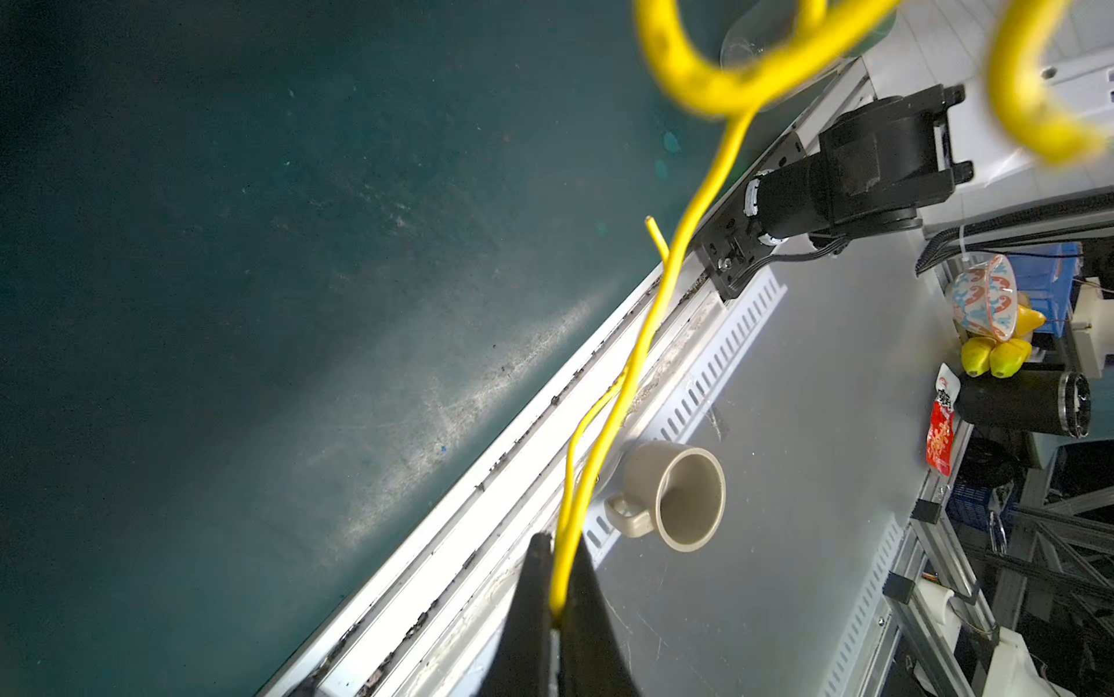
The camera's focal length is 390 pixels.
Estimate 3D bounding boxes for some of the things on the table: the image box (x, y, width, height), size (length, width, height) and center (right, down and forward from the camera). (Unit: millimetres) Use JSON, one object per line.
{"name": "beige mug", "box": [605, 441, 121, 111], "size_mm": [81, 67, 56], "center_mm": [79, 98, 304]}

